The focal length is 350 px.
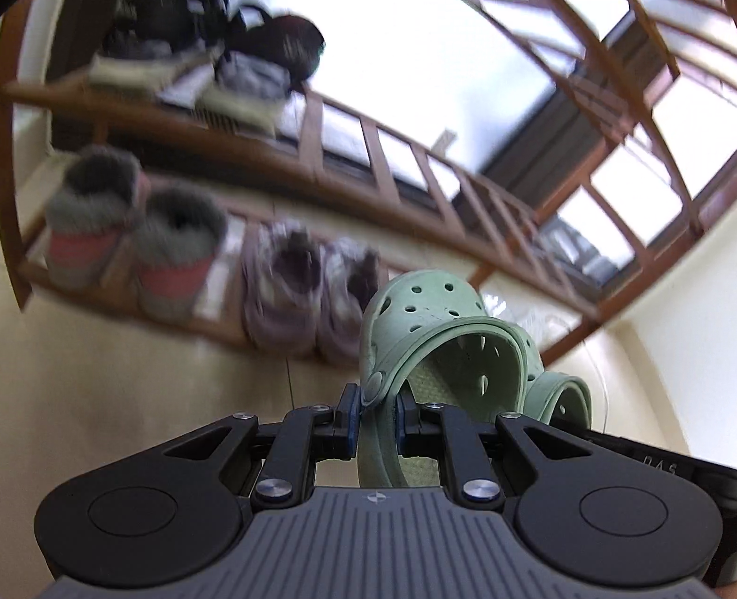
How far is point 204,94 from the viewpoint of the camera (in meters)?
0.188

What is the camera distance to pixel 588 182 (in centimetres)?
45.9

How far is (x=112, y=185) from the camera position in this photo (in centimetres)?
26.0

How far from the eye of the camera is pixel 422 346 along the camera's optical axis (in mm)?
134

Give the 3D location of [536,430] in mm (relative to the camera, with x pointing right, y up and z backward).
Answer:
(45, -35, -83)

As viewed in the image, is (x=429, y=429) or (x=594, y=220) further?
(x=594, y=220)

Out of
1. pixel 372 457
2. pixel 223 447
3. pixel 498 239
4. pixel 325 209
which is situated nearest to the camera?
pixel 223 447

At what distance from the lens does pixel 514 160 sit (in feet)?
2.184

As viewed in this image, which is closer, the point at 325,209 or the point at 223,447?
the point at 223,447

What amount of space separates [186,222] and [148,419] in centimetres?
19.6

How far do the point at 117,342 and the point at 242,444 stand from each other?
0.337 metres

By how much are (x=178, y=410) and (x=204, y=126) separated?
0.270m

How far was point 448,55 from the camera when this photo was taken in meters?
0.487

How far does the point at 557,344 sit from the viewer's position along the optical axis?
17.80 inches

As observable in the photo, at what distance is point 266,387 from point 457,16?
621 mm

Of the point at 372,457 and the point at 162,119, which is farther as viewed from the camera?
the point at 162,119

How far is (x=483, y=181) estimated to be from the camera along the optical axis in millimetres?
484

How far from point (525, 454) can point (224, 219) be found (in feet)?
1.043

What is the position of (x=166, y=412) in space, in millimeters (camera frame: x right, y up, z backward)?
(-205, -113, -303)

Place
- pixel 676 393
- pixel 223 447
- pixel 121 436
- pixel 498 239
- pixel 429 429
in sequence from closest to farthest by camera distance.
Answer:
pixel 223 447 → pixel 429 429 → pixel 121 436 → pixel 498 239 → pixel 676 393

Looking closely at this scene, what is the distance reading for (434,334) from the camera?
13.3cm

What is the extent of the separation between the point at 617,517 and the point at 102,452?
0.369 m

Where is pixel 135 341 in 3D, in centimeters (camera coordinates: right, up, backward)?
(-25.6, -4.5, -32.6)
